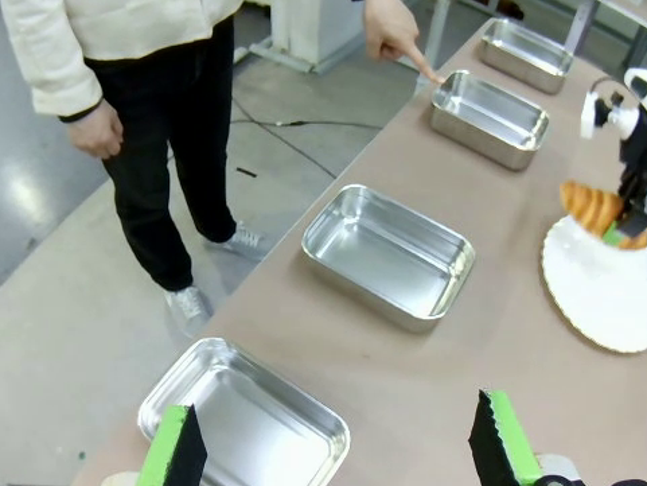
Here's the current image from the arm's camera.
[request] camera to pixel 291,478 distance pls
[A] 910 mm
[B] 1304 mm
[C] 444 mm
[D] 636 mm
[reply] [C]
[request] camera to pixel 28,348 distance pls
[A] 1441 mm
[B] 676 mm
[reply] [A]
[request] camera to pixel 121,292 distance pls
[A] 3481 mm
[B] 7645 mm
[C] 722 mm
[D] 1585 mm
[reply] [D]
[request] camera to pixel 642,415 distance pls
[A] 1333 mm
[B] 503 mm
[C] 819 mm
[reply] [B]
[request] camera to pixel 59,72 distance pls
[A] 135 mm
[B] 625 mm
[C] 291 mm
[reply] [B]
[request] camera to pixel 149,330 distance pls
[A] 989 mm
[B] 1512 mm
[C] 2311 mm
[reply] [B]
